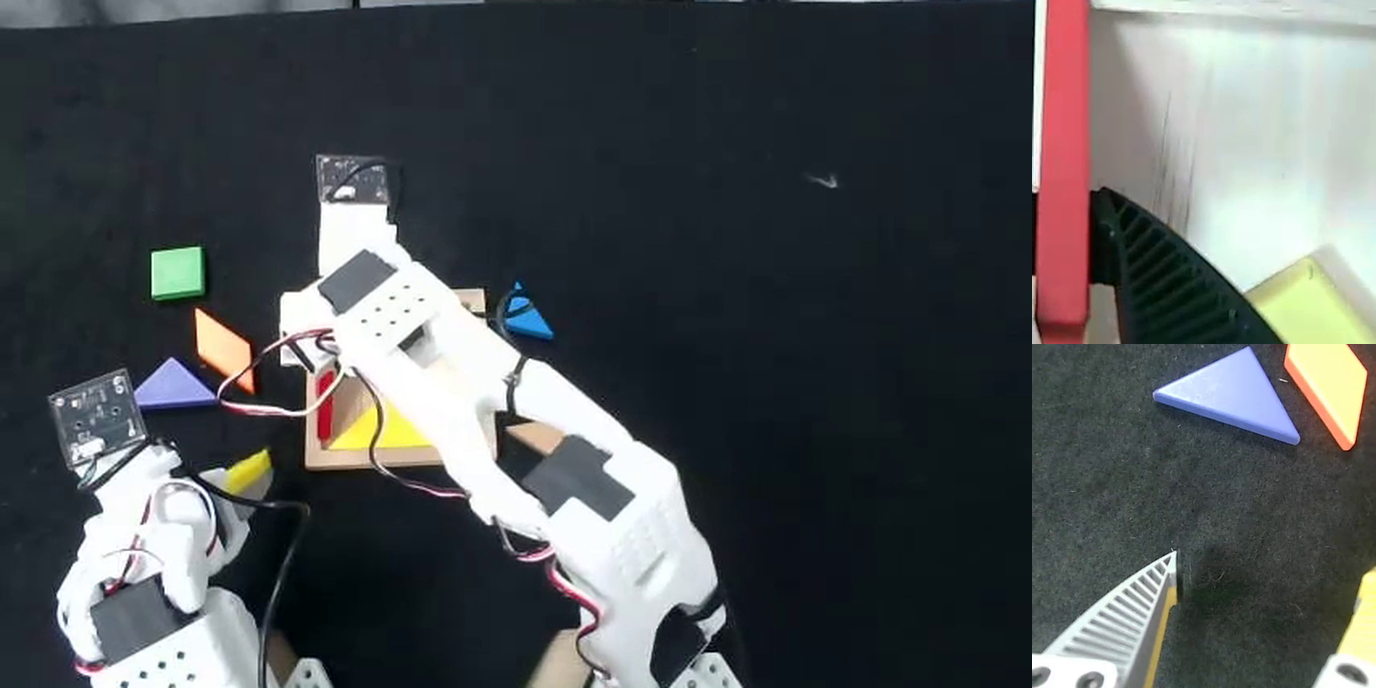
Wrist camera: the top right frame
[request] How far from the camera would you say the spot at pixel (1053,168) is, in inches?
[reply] about 5 inches
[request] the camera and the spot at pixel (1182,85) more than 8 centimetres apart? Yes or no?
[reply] yes
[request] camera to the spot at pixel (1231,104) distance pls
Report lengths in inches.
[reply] about 5 inches
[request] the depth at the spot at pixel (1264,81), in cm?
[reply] about 14 centimetres
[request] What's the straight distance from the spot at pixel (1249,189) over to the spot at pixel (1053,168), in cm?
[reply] about 5 centimetres
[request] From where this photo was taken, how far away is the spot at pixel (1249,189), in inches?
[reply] about 6 inches
